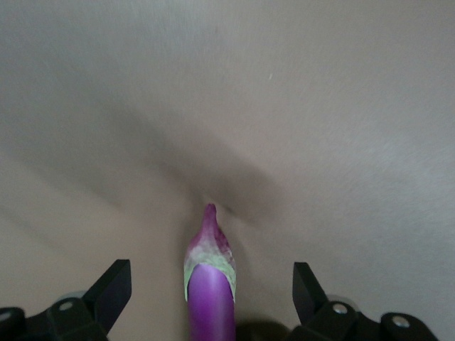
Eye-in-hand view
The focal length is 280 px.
<question>Say how far the tool tip is from the purple eggplant at column 210, row 291. I need it in cm. Digits only.</question>
<answer>2.6</answer>
